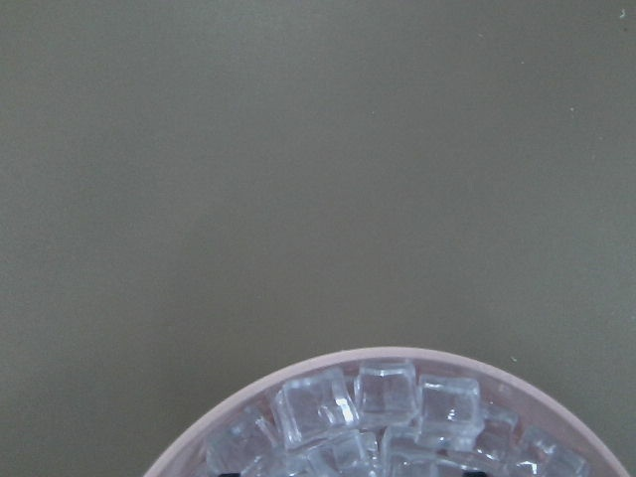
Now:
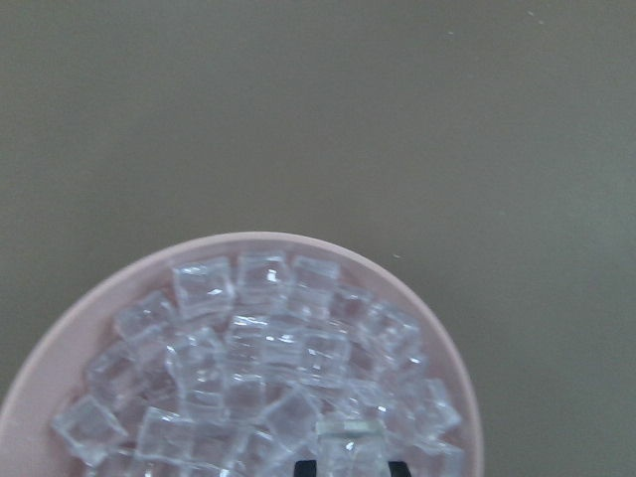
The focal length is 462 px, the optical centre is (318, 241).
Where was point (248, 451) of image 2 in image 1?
out of view
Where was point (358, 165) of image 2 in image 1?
[473, 249]
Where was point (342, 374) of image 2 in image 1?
out of view
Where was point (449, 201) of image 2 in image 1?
[577, 298]
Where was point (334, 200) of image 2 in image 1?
[445, 287]
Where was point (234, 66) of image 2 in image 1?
[341, 129]
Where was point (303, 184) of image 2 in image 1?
[410, 266]
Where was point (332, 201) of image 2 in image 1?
[442, 288]
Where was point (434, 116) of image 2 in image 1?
[561, 199]
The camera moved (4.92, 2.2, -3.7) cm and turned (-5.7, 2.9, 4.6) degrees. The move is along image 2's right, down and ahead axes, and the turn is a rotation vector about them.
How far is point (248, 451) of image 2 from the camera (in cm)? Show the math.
Same point in image 1: out of view, so can't triangulate
Depth by eye ≈ 24.0 cm
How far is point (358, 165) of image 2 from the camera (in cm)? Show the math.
Same point in image 1: (473, 249)
Lens distortion: small
Corrected for the turn = (473, 249) rotated by (5.7, -2.9, -4.6) degrees = (446, 192)
Disparity in x = 446 - 358 = 88 px
Pixels from centre = 446 - 318 = 128 px
Depth = (focal length × move right - pixels from centre × move ahead) / disparity = (462 × 4.92 - 128 × (-3.7)) / 88 = (2273.04 - (-473.6)) / 88 = 2746.64 / 88 = 31.2 cm
